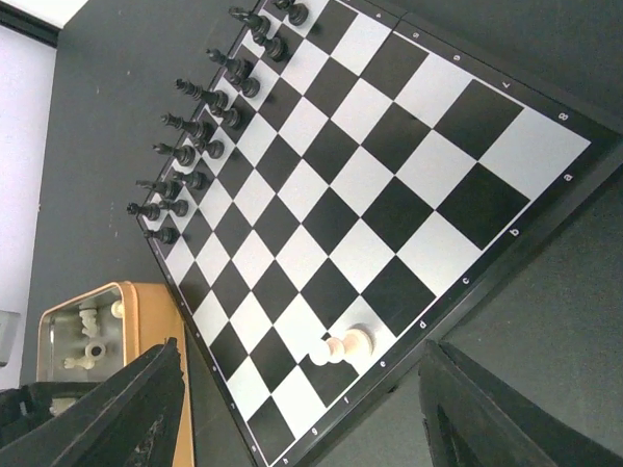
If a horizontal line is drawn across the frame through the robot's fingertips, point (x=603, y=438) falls below it.
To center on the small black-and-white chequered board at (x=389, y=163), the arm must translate right.
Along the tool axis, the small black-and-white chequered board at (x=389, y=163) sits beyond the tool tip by 15.4 cm.
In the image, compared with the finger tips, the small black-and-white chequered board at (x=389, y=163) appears higher.
